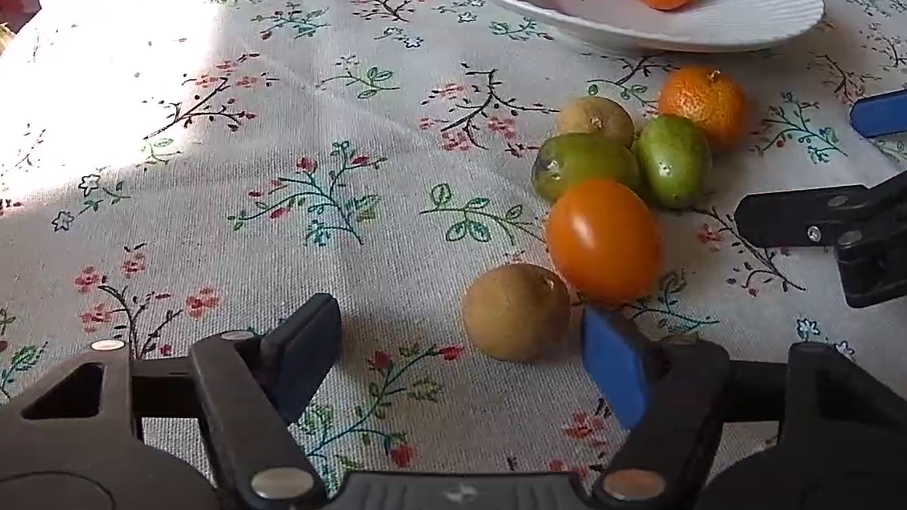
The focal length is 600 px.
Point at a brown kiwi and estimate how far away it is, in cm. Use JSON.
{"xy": [516, 312], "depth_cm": 14.5}
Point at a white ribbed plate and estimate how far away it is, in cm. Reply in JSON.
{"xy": [759, 2], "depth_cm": 27.7}
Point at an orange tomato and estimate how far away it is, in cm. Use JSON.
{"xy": [603, 240], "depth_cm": 15.8}
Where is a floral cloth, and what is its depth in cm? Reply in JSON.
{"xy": [238, 146], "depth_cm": 21.3}
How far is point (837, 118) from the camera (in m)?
0.238
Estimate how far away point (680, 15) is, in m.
0.297
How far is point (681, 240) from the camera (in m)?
0.187
